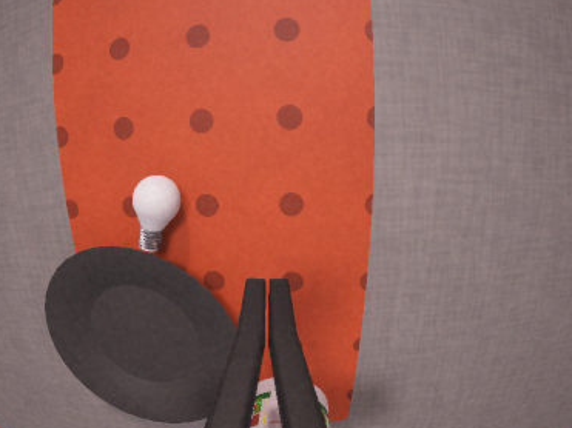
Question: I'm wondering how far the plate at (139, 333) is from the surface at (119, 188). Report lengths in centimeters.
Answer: ~10.9 cm

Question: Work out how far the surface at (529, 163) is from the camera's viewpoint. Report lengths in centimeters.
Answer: ~19.5 cm

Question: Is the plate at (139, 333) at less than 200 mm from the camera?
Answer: no

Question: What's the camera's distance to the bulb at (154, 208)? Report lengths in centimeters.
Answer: ~18.3 cm

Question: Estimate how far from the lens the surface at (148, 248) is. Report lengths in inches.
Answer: ~7.9 in

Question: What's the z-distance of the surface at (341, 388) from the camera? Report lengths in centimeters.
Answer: ~24.8 cm

